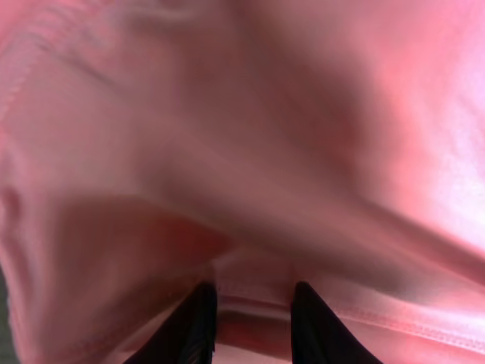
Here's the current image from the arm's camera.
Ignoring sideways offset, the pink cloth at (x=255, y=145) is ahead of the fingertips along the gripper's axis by 0.02 m.
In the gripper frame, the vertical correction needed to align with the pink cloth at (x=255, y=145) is 0.04 m up.
